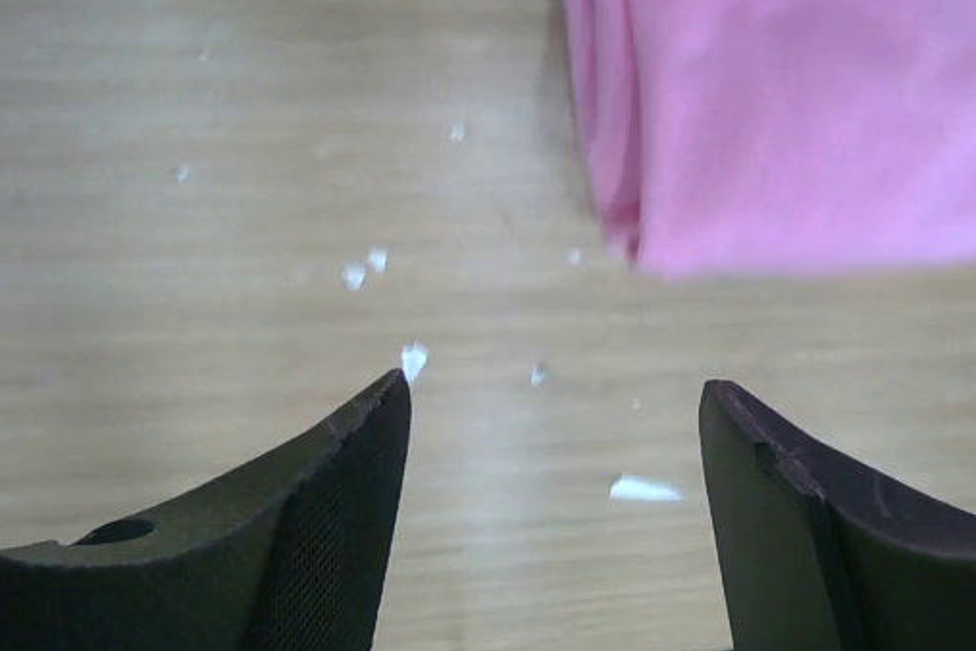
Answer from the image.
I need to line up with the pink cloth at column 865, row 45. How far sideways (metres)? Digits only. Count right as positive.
0.087
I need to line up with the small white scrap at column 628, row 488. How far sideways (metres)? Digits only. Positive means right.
0.026
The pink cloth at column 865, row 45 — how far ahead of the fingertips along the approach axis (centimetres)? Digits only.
11.0
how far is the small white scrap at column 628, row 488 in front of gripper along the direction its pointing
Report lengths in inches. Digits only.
2.6
